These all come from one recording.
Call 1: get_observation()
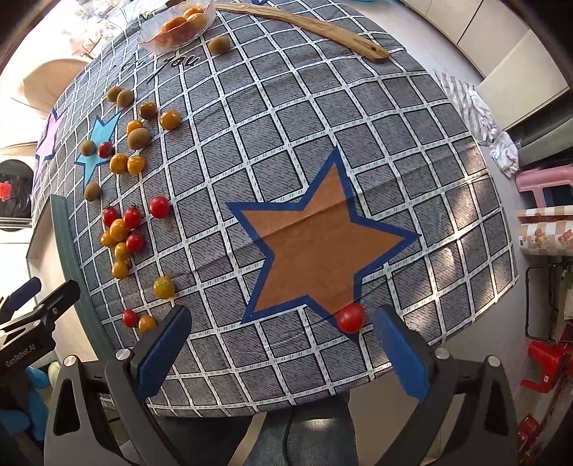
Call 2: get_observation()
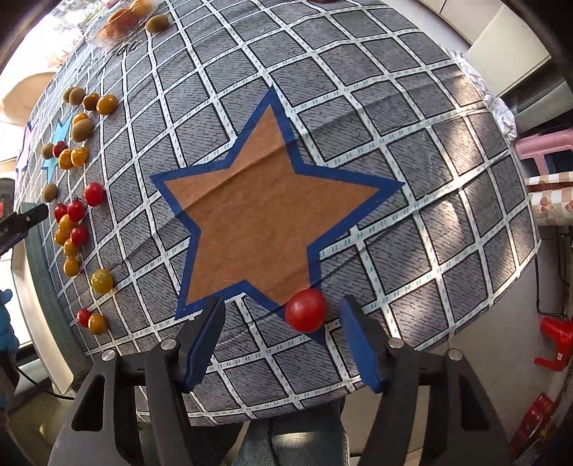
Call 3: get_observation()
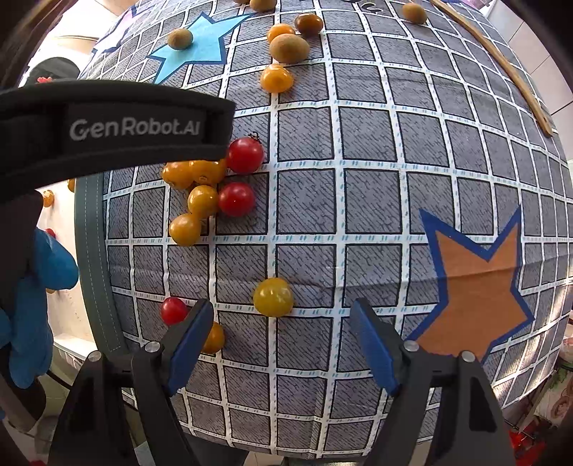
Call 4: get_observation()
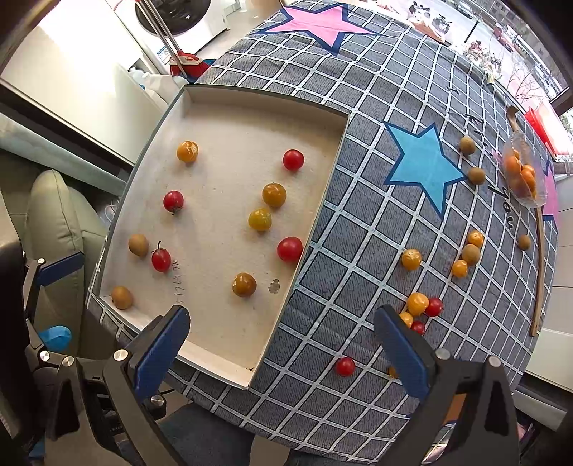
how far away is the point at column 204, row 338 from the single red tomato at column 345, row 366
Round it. 16 cm.
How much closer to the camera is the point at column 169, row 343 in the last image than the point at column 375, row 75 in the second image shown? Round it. 3 cm.
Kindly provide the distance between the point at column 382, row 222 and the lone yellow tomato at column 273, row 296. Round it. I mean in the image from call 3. 7 cm.
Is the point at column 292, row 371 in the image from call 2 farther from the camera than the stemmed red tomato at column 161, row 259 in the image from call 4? No.
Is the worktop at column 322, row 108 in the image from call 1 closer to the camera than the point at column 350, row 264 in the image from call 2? No.
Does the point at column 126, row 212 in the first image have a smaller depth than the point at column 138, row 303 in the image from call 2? No.
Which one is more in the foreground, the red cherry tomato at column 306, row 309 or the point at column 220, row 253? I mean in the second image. The red cherry tomato at column 306, row 309.
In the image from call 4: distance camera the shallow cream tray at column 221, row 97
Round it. 22 cm.
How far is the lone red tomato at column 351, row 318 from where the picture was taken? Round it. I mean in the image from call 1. 16 cm.
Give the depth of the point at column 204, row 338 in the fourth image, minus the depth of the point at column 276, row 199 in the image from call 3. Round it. 9 cm.
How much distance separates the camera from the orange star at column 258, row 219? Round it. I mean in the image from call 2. 13 cm.
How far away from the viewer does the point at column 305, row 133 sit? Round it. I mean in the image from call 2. 12 cm.
